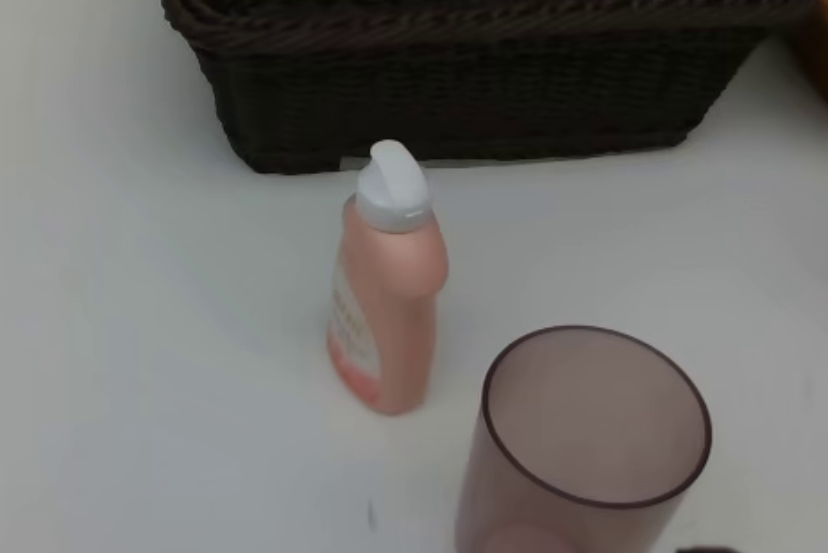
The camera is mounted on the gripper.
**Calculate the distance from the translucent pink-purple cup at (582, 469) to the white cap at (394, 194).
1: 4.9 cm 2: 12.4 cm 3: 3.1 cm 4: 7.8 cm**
2

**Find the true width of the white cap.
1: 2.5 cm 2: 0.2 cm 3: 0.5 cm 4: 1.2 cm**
1

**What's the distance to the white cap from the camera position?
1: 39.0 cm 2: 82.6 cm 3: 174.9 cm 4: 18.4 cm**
1

